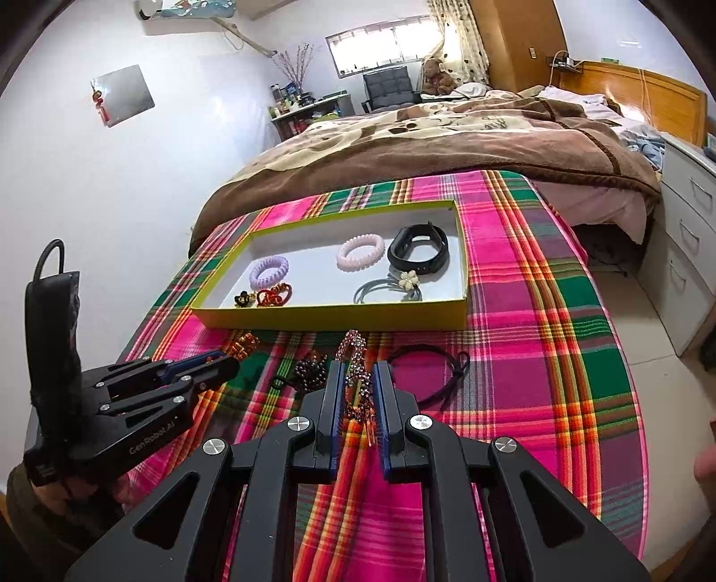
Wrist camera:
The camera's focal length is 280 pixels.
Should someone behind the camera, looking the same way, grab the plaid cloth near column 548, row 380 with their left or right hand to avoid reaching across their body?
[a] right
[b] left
[a] right

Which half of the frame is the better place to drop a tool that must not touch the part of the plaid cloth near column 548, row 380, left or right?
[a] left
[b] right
[a] left

